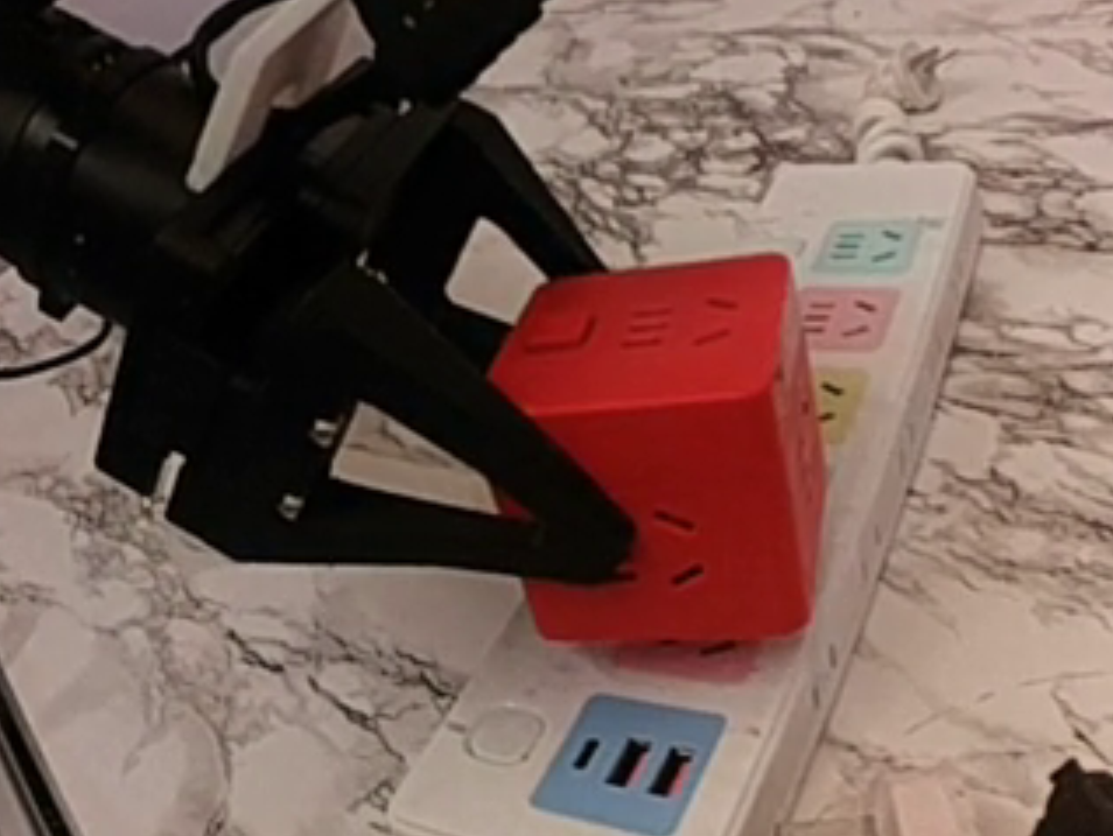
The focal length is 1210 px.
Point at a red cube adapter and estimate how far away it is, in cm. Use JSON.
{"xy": [666, 376], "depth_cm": 22.1}
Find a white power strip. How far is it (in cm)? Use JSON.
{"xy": [596, 788], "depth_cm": 24.0}
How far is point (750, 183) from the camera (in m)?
0.520
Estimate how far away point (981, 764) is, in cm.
24.4
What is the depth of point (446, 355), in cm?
21.7
